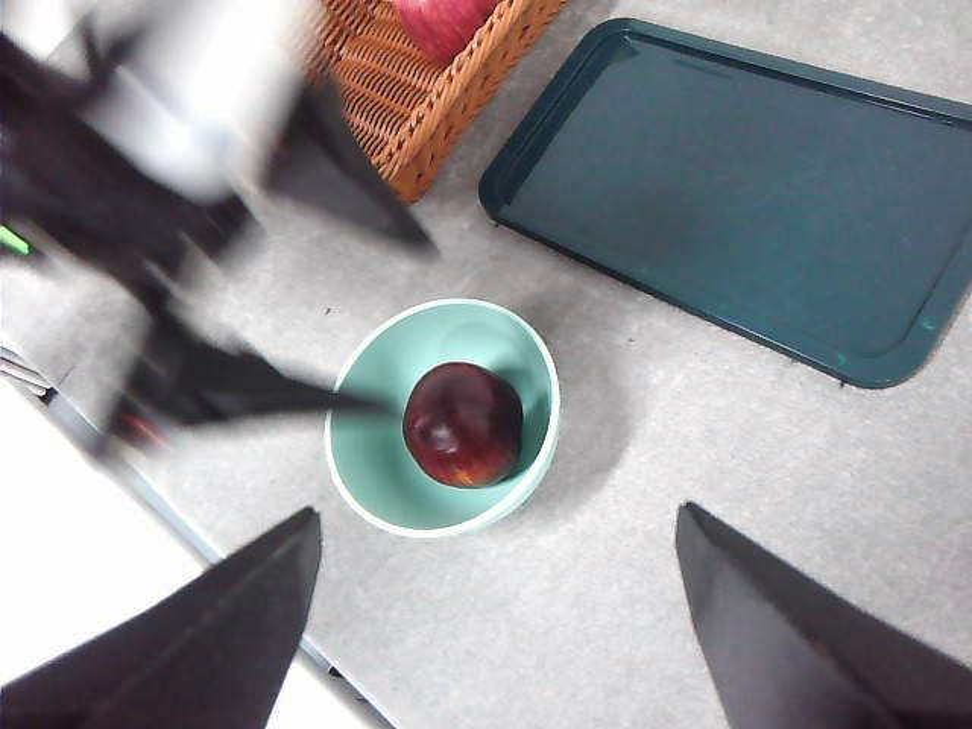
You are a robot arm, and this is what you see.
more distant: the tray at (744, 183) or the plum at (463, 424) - the tray
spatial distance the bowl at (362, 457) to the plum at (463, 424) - 6.1 cm
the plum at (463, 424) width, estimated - 5.6 cm
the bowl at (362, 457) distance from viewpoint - 33.5 cm
